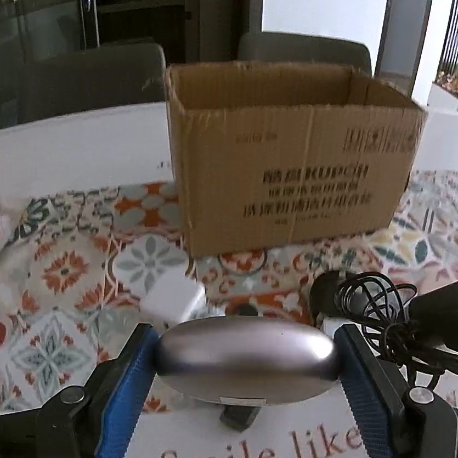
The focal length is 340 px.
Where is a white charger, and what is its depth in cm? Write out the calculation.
Pixel: (173, 297)
Edges: (160, 322), (194, 280)
Size in pixels = √((194 − 160)² + (322 − 280)²) = 54 px
Physical size ≈ 4.5 cm
Distance = focal length × physical size / size in pixels = 340 × 4.5 / 54 = 28.3 cm
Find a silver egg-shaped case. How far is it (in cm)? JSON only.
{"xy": [247, 361], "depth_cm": 9.6}
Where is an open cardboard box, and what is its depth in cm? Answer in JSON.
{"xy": [294, 162], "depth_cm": 26.6}
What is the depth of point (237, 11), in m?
1.304
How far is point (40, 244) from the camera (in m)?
0.339
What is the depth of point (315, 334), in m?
0.104
